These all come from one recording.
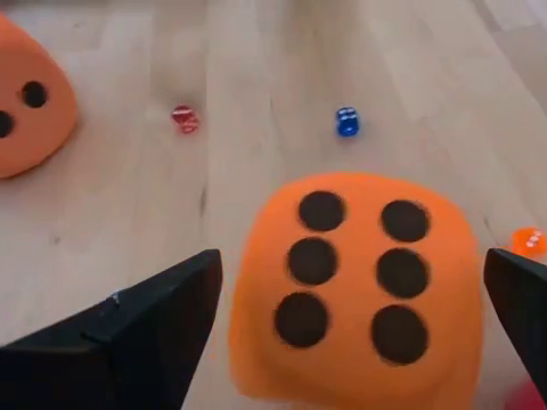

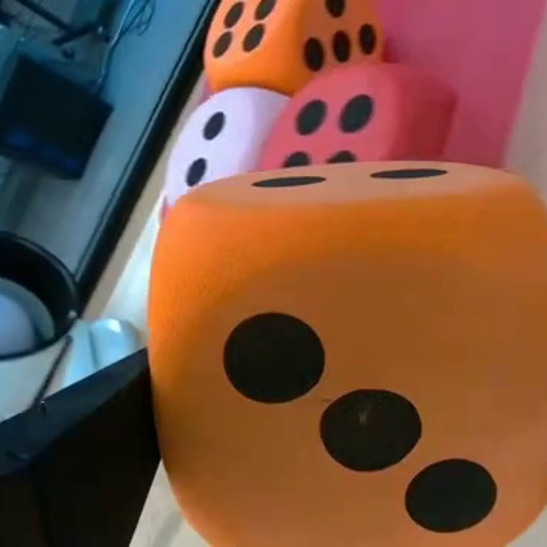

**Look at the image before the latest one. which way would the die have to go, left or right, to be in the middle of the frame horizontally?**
Right

